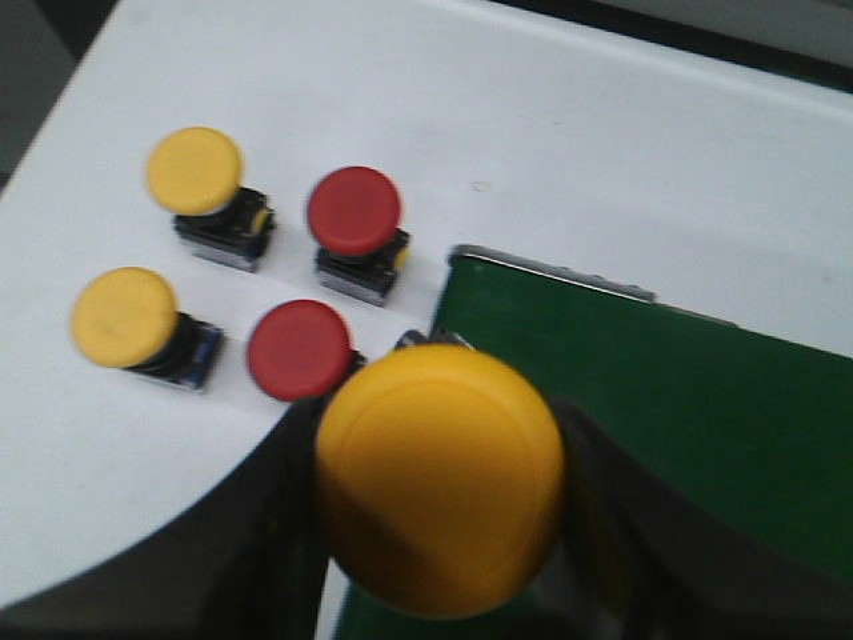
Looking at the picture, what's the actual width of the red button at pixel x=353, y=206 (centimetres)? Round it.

roughly 4 cm

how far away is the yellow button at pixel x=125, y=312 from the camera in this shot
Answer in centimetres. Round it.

roughly 24 cm

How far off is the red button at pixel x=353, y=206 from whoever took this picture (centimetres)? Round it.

roughly 25 cm

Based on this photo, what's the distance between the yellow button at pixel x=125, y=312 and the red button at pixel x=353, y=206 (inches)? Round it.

roughly 4 in

